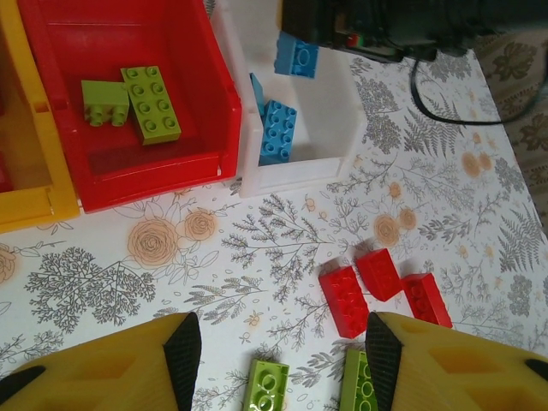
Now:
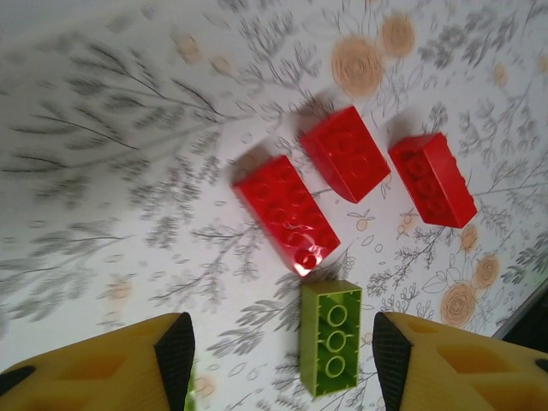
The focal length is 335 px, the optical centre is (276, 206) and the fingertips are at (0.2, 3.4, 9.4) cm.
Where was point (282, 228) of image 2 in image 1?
[346, 304]
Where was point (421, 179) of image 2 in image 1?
[419, 299]
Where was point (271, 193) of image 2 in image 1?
[342, 283]
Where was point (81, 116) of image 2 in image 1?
[260, 225]
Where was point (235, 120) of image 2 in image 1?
[325, 243]
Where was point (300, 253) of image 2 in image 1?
[353, 324]
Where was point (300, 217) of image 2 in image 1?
[355, 301]
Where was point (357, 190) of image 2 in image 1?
[385, 294]
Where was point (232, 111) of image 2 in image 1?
[325, 239]
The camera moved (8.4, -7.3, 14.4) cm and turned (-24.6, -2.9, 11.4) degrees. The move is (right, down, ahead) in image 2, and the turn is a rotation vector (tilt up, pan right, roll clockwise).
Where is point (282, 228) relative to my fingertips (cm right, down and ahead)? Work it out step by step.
In image 1: (346, 304)
Lens distortion: small
With the camera's turn undone = (346, 304) rotated by (24.6, 2.9, -11.4) degrees = (366, 141)
Shift in y = 141 - 228 = -87 px
Pixels from centre = 141 - 206 = -65 px
Depth = (focal length · move down - pixels from centre · move ahead) / shift = (335 · (-7.3) - (-65) · 14.4) / (-87) = (-2445.5 - (-936)) / (-87) = -1509.5 / (-87) = 17.4 cm
Right of the camera = (x - centre x) · depth / focal length = (282 - 276) · 17.4 / 335 = 0.3 cm
Down from the camera = (y - centre y) · depth / focal length = (228 - 206) · 17.4 / 335 = 1.1 cm
Offset = (right, down, depth) - fingertips = (0.3, 1.1, 17.4) - (0.2, 3.4, 9.4) = (0.1, -2.3, 8.0) cm
Is that point where the fingertips would close? no
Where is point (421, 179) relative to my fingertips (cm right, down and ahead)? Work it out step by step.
In image 1: (419, 299)
Lens distortion: small
With the camera's turn undone = (419, 299) rotated by (24.6, 2.9, -11.4) degrees = (440, 121)
Shift in y = 121 - 179 = -58 px
Pixels from centre = 121 - 206 = -85 px
Depth = (focal length · move down - pixels from centre · move ahead) / shift = (335 · (-7.3) - (-85) · 14.4) / (-58) = (-2445.5 - (-1224)) / (-58) = -1221.5 / (-58) = 21.1 cm
Right of the camera = (x - centre x) · depth / focal length = (421 - 276) · 21.1 / 335 = 9.1 cm
Down from the camera = (y - centre y) · depth / focal length = (179 - 206) · 21.1 / 335 = -1.7 cm
Offset = (right, down, depth) - fingertips = (9.1, -1.7, 21.1) - (0.2, 3.4, 9.4) = (8.9, -5.1, 11.7) cm
Is that point where the fingertips would close? no
